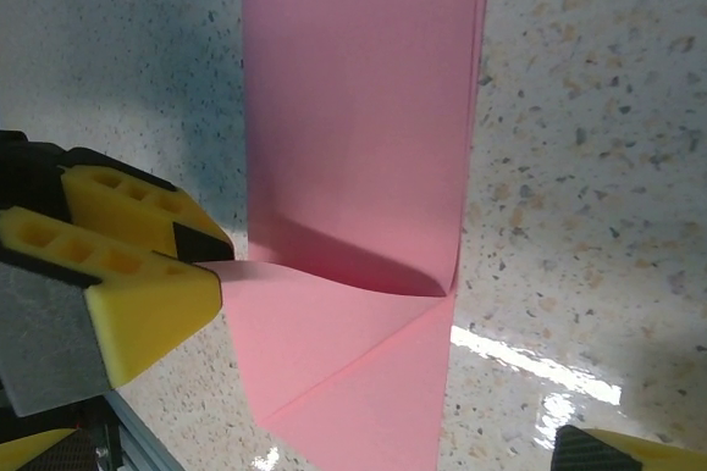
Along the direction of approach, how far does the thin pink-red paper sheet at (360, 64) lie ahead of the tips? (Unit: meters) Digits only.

0.083

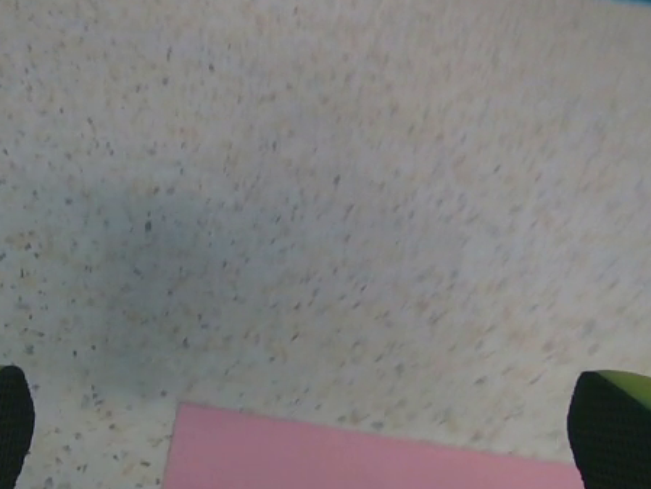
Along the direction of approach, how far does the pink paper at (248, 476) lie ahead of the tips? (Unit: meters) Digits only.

0.069

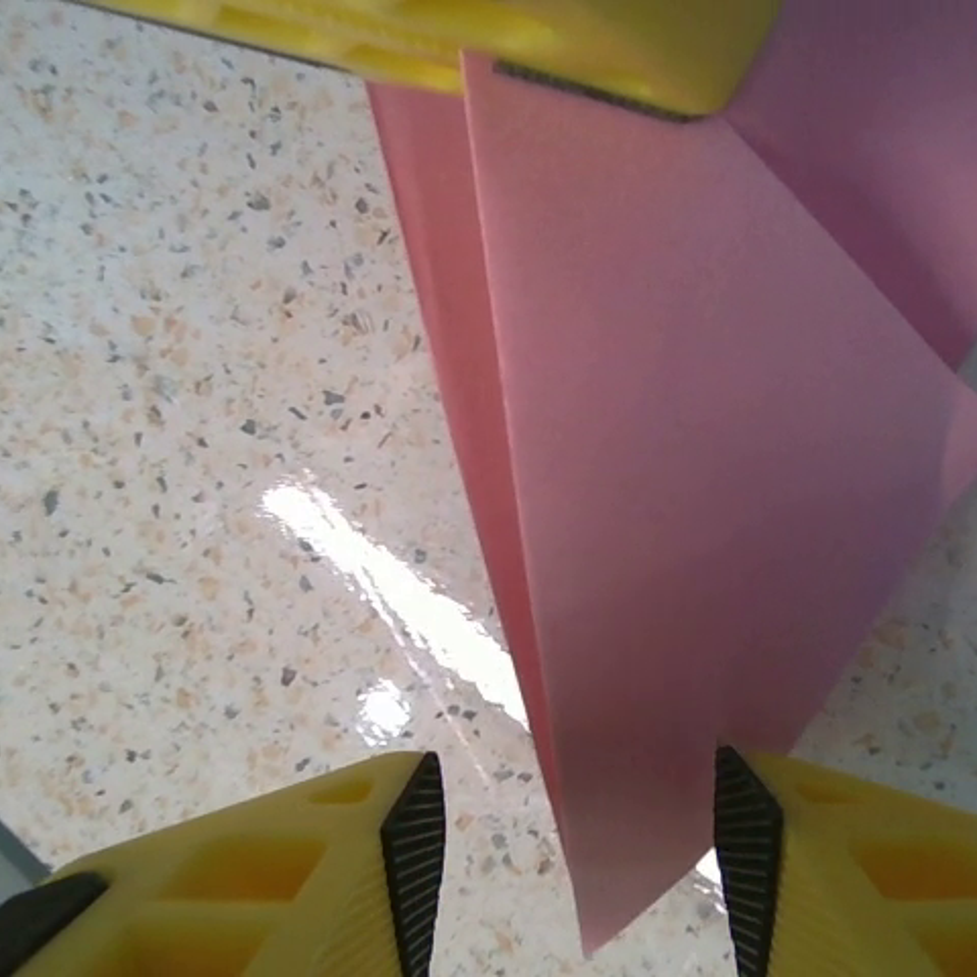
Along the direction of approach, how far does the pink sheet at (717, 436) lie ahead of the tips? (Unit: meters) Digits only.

0.035

